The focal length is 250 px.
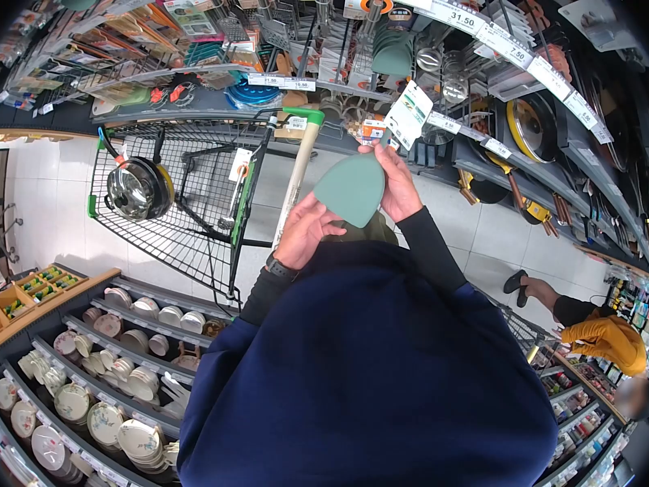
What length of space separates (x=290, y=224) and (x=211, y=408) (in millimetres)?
294

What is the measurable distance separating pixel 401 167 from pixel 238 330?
15.51 inches

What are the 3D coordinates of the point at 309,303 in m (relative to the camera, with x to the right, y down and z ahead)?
(-0.021, 0.085, 0.350)

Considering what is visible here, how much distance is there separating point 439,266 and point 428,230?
2.35 inches

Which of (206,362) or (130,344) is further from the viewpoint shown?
(130,344)

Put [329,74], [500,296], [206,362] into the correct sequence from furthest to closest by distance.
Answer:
[500,296] > [329,74] > [206,362]

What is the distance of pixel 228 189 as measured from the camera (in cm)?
102.7

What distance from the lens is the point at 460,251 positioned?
165.8 centimetres

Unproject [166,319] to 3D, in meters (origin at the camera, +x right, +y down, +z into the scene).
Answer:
(-1.108, 0.527, 1.448)

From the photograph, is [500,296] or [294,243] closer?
[294,243]

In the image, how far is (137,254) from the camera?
1555 millimetres

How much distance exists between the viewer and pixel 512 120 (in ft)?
1.853

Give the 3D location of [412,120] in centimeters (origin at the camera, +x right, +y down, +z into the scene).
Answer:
(17.3, -24.3, 43.1)

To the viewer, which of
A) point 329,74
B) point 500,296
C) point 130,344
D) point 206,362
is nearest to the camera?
point 206,362

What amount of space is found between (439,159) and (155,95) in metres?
1.627

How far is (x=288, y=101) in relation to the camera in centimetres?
96.7

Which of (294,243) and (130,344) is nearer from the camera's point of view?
(294,243)

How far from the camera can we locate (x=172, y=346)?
1188mm

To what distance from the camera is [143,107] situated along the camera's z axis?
2.964ft

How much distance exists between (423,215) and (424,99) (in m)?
0.285

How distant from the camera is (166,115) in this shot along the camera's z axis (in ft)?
3.132

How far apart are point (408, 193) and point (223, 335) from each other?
1.315 feet

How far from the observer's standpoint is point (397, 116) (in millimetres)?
414
